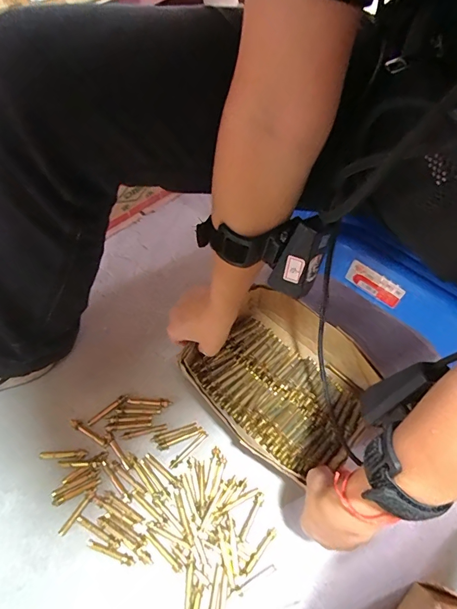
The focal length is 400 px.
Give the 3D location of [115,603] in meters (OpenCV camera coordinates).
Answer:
(-0.120, 0.317, 0.421)

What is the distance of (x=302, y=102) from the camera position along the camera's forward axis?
8.90 inches

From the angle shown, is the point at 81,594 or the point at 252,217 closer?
the point at 252,217

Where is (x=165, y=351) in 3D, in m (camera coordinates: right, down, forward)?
(-0.088, 0.066, 0.552)

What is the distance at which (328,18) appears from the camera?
19.8 cm

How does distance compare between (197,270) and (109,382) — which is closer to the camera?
(109,382)

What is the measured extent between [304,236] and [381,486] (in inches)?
6.92

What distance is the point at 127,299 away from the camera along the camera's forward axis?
1.947 ft

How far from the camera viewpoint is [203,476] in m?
0.475

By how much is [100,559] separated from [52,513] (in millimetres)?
77

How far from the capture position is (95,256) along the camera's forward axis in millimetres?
400

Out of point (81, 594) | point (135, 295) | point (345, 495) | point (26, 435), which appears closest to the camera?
point (345, 495)

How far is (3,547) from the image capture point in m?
0.446

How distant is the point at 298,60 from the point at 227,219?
0.396ft

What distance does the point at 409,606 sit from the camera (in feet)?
1.280

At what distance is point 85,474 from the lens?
477 millimetres

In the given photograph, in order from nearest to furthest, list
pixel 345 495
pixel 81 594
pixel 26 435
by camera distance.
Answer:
1. pixel 345 495
2. pixel 81 594
3. pixel 26 435

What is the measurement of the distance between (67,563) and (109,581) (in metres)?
0.051

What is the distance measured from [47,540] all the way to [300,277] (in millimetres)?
411

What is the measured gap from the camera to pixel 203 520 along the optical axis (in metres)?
0.447

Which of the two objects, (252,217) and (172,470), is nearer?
(252,217)

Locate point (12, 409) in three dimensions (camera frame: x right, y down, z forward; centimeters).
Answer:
(-28.1, 13.7, 51.6)

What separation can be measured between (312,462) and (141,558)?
21.5 cm
